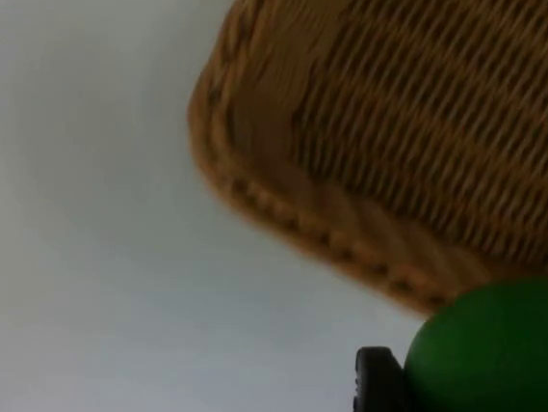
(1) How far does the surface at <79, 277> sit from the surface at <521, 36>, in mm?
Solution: 216 millimetres
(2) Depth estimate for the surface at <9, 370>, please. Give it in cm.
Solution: 26.2 centimetres
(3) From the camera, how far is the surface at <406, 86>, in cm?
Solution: 25.2 centimetres
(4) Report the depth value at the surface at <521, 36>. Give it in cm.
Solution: 25.2 centimetres
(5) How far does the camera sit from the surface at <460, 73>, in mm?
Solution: 252 millimetres
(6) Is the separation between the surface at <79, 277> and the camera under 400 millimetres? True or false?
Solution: True
